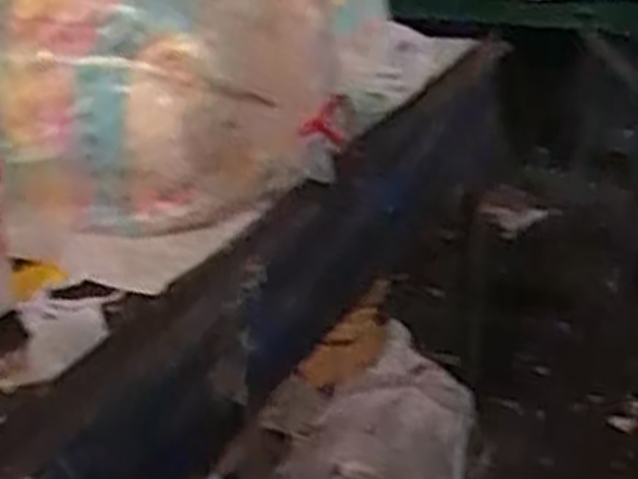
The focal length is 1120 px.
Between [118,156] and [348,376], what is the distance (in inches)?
43.34

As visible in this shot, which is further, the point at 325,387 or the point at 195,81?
the point at 325,387

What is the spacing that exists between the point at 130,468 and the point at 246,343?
0.214 metres

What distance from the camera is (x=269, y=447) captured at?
2.245 meters

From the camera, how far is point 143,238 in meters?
1.294

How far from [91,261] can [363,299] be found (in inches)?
36.50

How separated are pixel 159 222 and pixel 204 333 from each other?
156 mm

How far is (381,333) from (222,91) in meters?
1.109

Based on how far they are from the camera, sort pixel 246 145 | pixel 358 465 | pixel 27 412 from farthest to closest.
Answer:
pixel 358 465
pixel 246 145
pixel 27 412

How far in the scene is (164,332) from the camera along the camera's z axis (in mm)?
1204

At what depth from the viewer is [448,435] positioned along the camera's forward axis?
2.197 m

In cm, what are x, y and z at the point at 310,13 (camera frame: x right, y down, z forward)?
(-1.0, -26.6, 133.1)

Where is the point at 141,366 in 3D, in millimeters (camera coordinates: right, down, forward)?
(-193, 138, 1205)

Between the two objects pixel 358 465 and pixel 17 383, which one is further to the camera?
pixel 358 465

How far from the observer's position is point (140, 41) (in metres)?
1.226

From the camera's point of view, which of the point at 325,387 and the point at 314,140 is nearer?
the point at 314,140

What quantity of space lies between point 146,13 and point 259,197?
281 millimetres

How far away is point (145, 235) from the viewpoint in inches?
51.07

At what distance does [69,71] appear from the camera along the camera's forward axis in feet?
4.097

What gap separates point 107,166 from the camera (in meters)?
1.270

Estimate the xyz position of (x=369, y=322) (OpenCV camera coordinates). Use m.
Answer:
(0.101, 0.165, 2.224)

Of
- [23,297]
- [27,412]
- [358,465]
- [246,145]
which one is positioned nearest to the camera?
[27,412]

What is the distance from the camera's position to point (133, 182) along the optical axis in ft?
4.182
